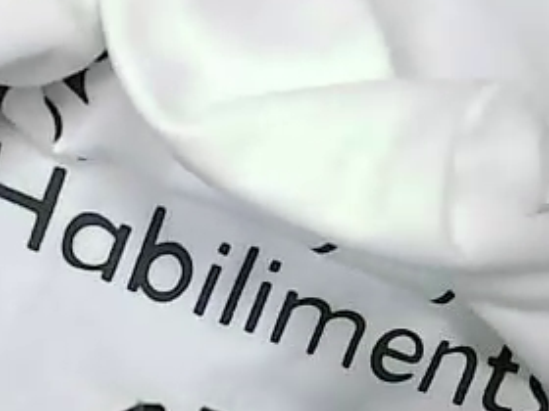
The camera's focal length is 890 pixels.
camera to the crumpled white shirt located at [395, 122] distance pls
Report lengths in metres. 0.165 metres
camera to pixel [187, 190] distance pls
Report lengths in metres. 0.184 metres
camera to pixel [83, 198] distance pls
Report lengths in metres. 0.184 metres
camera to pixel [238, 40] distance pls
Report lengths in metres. 0.166 metres
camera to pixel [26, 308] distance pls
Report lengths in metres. 0.181 metres
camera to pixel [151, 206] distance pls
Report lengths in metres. 0.187 metres
